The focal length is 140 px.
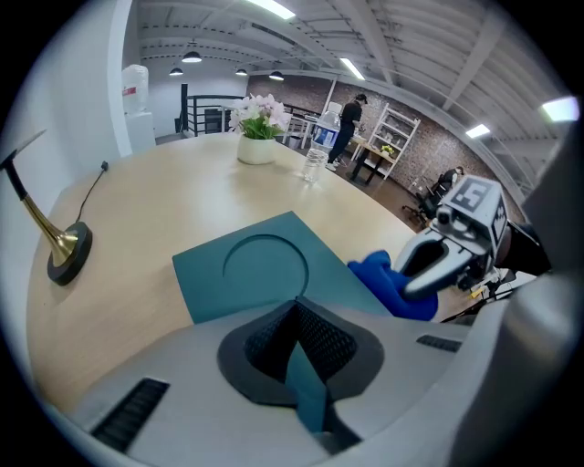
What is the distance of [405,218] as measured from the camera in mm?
2400

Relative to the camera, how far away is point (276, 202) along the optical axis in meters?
0.307

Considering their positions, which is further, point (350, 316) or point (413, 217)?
point (413, 217)

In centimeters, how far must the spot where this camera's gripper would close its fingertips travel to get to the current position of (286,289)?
2.3

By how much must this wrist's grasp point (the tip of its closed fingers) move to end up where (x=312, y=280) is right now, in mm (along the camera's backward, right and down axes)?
(-23, 11, -3)

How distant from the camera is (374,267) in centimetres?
14.1

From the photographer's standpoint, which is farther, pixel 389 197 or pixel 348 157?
pixel 348 157

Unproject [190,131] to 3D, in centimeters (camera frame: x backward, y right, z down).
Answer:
(-241.0, -247.5, -236.5)

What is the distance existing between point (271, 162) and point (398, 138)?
4.936 meters

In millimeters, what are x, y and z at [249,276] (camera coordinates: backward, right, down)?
(-114, -39, 41)

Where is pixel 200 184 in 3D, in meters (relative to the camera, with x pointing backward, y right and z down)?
(-0.282, -0.222, -0.109)

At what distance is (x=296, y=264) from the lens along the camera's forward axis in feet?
0.451

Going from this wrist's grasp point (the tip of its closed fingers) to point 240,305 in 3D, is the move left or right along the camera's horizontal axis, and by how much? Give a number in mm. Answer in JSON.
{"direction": "left", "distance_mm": 57}

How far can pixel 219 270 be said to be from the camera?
0.108 meters

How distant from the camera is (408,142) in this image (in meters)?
2.955

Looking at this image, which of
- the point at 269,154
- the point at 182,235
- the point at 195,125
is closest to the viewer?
the point at 182,235

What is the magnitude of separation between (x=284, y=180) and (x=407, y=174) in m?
5.088

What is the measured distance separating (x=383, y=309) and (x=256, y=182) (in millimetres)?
361

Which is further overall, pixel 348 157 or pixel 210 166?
pixel 348 157

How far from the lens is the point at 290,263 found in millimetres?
136

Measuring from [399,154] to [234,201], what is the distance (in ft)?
16.287

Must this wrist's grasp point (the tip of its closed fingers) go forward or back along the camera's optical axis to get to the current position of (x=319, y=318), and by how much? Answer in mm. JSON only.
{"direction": "back", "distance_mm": 35}

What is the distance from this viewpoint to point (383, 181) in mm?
3629

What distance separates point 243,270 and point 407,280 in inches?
7.35

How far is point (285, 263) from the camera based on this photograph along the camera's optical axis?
13.5cm

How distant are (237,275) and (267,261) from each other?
0.032 meters

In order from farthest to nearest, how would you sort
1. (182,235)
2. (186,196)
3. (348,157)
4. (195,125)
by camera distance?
(348,157)
(195,125)
(186,196)
(182,235)
